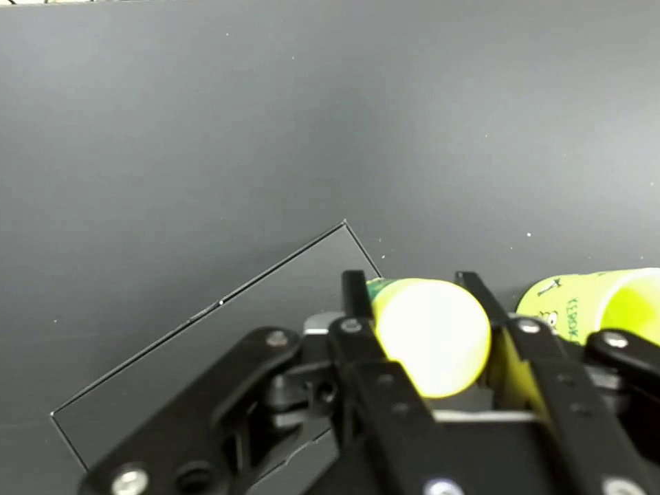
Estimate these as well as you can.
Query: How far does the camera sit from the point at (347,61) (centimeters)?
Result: 39 cm
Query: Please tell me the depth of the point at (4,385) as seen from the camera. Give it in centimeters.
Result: 34 cm
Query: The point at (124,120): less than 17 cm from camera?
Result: no
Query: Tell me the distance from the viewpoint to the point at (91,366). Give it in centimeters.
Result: 35 cm
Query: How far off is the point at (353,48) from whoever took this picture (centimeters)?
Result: 40 cm
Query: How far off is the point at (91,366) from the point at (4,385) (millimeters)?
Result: 57 mm
